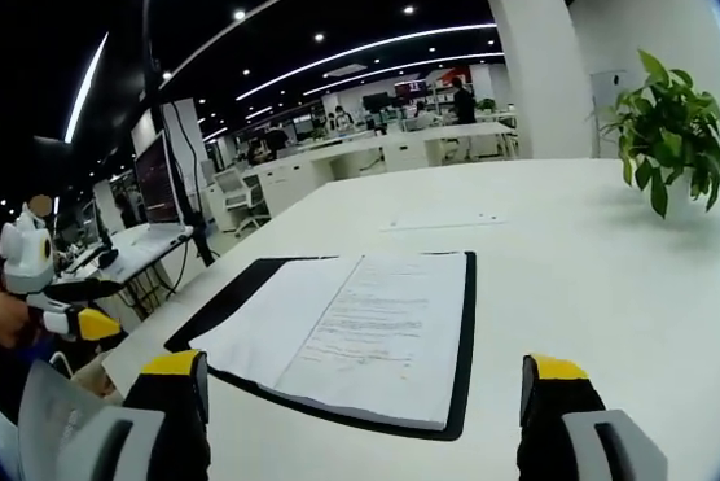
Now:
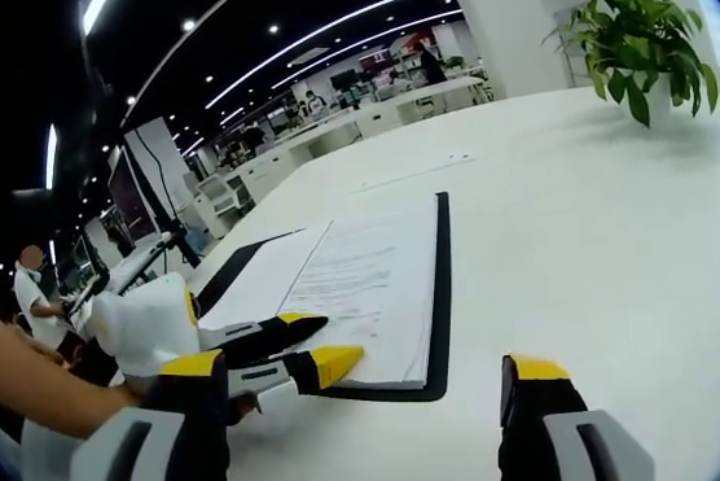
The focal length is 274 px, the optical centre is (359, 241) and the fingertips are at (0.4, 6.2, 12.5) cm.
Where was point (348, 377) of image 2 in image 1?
[378, 412]
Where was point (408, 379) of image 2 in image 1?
[432, 420]
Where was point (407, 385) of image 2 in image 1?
[429, 426]
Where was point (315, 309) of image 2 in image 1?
[345, 343]
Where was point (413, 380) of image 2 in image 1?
[436, 421]
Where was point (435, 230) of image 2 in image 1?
[463, 289]
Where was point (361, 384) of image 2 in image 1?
[389, 419]
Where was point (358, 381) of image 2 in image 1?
[385, 416]
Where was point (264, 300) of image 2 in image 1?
[291, 323]
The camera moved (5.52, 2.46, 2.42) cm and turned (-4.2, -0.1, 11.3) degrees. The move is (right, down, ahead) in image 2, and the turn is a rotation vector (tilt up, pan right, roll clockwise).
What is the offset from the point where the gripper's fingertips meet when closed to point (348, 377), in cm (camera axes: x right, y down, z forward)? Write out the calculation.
Same point in image 1: (378, 412)
Lens distortion: too large to triangulate
Depth ≈ 19.8 cm
Right of the camera ≈ -0.8 cm
Down from the camera ≈ 10.8 cm
Offset = (right, down, depth) - fingertips = (-0.8, 10.8, 19.8) - (0.4, 6.2, 12.5) = (-1.2, 4.6, 7.3) cm
Between the fingers? no
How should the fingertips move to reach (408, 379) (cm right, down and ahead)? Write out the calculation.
Same point in image 1: (432, 420)
Lens distortion: too large to triangulate
Depth ≈ 17.6 cm
Right of the camera ≈ 3.5 cm
Down from the camera ≈ 9.9 cm
Offset = (right, down, depth) - fingertips = (3.5, 9.9, 17.6) - (0.4, 6.2, 12.5) = (3.1, 3.7, 5.1) cm
Between the fingers? no
